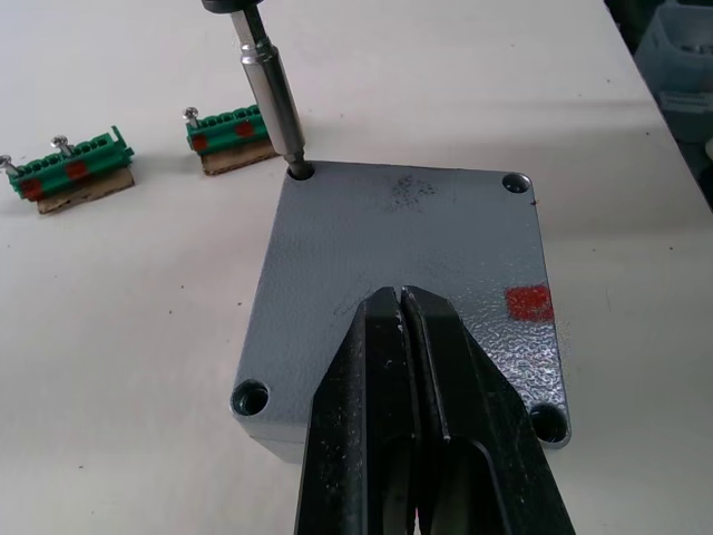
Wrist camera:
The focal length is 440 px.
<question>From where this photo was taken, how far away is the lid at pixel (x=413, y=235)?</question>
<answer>0.114 m</answer>
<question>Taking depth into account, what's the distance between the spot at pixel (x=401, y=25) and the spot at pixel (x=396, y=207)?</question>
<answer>0.190 m</answer>
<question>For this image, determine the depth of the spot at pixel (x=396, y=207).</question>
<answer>0.119 m</answer>
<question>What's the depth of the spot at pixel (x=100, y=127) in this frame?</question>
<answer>0.219 m</answer>
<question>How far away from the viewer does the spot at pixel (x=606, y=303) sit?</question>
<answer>0.168 m</answer>
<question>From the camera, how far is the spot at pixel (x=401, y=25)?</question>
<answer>0.259 m</answer>
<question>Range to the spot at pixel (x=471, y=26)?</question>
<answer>0.259 m</answer>
